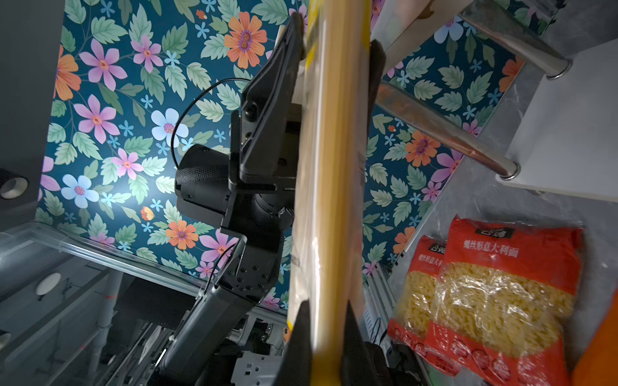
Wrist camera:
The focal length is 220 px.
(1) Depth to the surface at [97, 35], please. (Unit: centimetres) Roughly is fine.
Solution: Approx. 47 centimetres
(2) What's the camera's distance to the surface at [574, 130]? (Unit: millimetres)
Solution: Approx. 285 millimetres
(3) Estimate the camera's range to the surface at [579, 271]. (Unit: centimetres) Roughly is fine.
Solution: Approx. 26 centimetres
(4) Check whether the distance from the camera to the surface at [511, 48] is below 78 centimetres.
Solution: Yes
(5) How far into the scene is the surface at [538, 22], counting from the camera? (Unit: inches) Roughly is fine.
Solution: Approx. 20 inches
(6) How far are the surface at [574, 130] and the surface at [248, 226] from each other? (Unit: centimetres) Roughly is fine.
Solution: Approx. 43 centimetres
